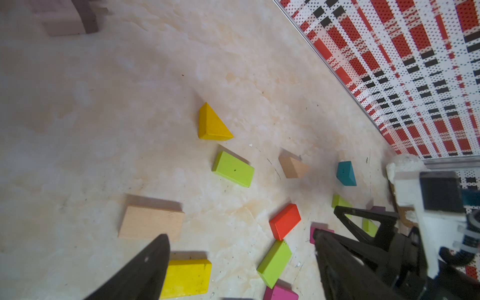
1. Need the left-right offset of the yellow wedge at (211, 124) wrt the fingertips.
4.0 centimeters left.
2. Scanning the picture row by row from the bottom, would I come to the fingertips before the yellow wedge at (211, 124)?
Yes.
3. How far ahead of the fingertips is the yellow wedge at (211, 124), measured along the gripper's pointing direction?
Roughly 14.5 centimeters.
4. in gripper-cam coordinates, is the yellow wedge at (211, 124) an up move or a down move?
Up.
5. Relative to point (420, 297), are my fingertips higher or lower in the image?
Higher.
